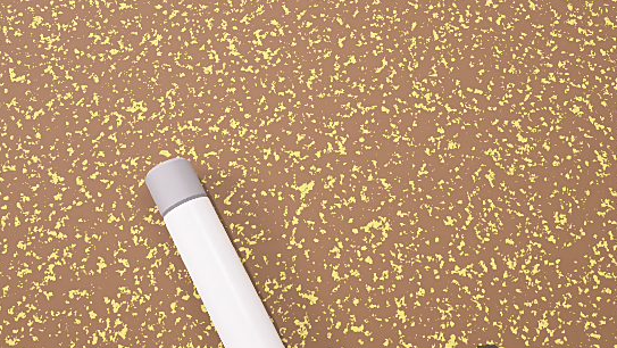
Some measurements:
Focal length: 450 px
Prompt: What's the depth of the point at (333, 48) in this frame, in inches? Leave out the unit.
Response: 5.4

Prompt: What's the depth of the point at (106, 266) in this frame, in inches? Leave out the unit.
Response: 4.8

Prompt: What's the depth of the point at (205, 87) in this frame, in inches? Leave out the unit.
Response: 5.2

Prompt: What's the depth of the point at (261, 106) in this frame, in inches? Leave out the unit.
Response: 5.2

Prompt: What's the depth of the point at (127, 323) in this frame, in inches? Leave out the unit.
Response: 4.6

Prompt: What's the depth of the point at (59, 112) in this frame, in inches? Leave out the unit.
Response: 5.1

